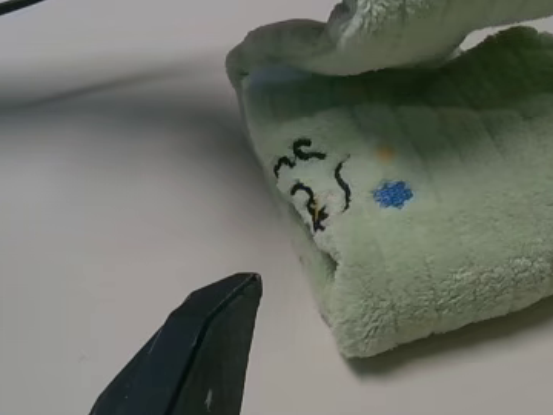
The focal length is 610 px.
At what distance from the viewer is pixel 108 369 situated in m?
0.178

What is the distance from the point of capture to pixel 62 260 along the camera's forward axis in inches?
8.43

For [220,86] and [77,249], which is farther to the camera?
[220,86]

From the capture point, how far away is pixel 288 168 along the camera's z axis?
204 millimetres

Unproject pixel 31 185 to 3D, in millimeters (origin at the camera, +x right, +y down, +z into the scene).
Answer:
(-94, -8, 250)

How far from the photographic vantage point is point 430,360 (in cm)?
17.4

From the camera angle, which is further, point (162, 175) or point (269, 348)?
point (162, 175)

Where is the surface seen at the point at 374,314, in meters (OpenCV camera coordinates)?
(0.028, 0.031, 0.170)

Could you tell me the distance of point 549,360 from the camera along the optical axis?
17.1 centimetres

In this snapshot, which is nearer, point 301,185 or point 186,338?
point 186,338

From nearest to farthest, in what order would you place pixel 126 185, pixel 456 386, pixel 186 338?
pixel 186 338, pixel 456 386, pixel 126 185

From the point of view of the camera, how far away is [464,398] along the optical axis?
16.3 centimetres

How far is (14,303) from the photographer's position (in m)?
0.199

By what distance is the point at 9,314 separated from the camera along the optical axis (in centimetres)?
19.5

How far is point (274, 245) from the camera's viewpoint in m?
0.218

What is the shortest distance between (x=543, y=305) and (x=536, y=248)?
0.027 m

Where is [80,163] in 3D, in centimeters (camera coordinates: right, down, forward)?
(-7.9, -1.7, 26.0)

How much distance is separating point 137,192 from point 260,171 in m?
0.049

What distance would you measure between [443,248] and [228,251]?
7.8 centimetres

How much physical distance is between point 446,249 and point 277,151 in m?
0.069

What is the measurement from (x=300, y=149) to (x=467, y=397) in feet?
0.318

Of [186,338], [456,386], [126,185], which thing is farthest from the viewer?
[126,185]
